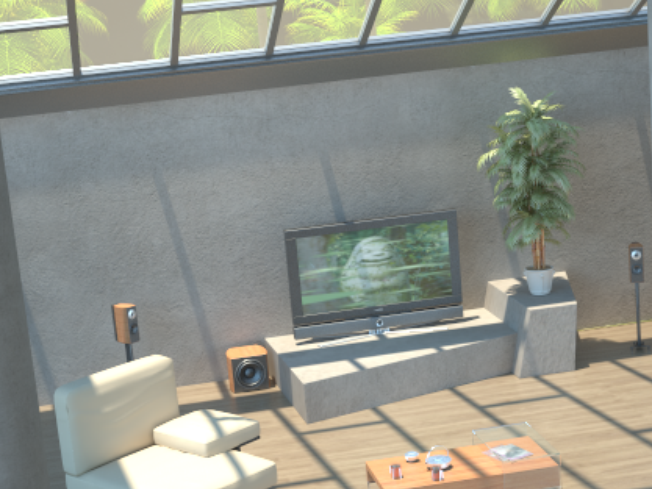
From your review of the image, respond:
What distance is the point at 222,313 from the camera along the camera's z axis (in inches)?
499

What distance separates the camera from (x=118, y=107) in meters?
12.2

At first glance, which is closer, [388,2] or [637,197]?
[388,2]

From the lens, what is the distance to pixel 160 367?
9.95 m

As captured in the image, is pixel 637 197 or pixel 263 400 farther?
pixel 637 197

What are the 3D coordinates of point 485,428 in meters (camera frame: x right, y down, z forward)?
(1.13, 1.32, 9.90)

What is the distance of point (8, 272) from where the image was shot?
3849 millimetres

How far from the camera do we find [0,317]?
12.5 feet

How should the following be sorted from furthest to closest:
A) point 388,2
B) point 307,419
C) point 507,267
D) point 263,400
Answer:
point 507,267 → point 263,400 → point 307,419 → point 388,2

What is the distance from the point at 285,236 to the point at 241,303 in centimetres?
86

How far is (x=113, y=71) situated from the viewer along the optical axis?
35.6 ft

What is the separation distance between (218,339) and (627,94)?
444 cm

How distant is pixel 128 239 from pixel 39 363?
1386mm

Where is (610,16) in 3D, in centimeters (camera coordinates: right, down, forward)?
(234, -187, 1158)

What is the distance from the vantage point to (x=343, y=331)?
1252 cm

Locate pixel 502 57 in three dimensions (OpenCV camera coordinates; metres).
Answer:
(1.48, -1.57, 11.79)

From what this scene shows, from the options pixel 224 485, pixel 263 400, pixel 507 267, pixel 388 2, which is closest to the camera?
pixel 224 485

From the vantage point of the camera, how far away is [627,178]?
13231 mm

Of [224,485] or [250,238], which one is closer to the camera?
[224,485]

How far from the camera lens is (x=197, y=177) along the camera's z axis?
1241 cm

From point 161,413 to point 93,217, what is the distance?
9.43ft

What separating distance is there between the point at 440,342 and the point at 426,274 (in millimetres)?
744

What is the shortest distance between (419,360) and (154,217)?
8.87 ft
